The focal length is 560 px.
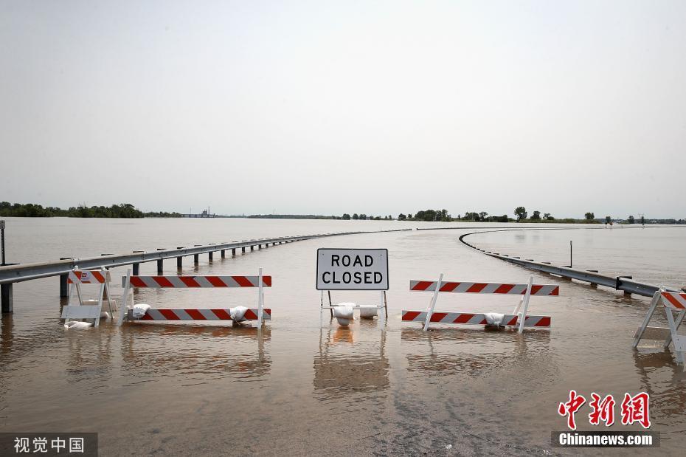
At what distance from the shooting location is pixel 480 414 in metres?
5.59

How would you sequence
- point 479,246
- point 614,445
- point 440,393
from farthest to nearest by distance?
1. point 479,246
2. point 440,393
3. point 614,445

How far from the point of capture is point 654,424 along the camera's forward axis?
213 inches

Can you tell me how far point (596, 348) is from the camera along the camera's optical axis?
29.2 ft

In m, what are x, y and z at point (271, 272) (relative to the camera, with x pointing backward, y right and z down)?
(-23.34, -2.99, 1.83)

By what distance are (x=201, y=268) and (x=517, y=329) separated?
60.6ft

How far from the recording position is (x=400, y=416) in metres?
5.52

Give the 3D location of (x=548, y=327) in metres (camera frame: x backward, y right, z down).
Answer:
(-10.77, 3.98, 1.92)

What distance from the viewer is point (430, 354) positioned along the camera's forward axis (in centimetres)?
837

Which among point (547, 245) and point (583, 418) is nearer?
point (583, 418)

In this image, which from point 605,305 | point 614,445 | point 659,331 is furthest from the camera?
point 605,305

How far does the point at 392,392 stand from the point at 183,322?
612 centimetres

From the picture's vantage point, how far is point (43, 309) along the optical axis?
1273 centimetres

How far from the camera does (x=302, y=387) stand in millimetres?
6539

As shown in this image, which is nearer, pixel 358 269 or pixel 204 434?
pixel 204 434

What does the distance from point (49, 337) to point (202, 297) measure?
213 inches

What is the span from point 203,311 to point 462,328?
4.95 meters

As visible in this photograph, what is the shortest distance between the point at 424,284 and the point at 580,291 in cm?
829

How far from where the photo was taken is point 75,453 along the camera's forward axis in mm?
4645

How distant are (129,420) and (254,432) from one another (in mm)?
1278

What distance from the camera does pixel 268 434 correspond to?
16.5ft

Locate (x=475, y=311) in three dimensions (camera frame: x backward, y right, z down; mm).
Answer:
(-12875, 3069, 1932)

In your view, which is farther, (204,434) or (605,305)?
(605,305)
